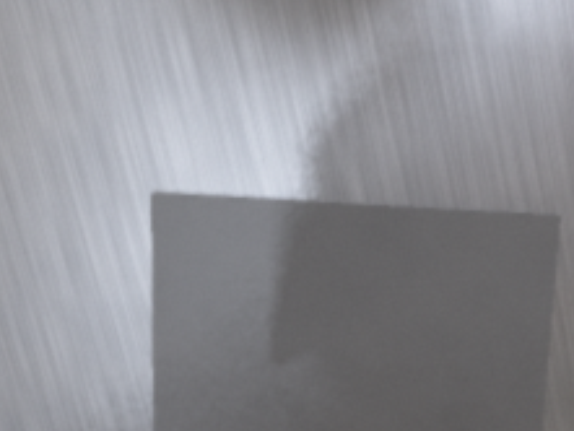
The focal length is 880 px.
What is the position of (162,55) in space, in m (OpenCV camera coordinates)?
(-0.029, -0.038, 0.223)

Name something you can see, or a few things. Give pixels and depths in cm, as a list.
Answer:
- tile [349,388]: 22.4 cm

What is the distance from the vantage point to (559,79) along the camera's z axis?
0.208m

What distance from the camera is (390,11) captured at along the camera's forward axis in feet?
0.698

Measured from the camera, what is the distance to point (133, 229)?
0.754 feet

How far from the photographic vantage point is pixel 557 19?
20.7 cm

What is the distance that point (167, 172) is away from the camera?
227 millimetres

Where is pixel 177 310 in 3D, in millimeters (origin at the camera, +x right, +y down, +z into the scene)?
(-27, 24, 229)

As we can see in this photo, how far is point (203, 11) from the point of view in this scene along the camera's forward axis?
8.66 inches

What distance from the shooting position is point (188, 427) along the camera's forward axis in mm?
233

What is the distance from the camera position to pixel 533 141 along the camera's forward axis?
211 millimetres
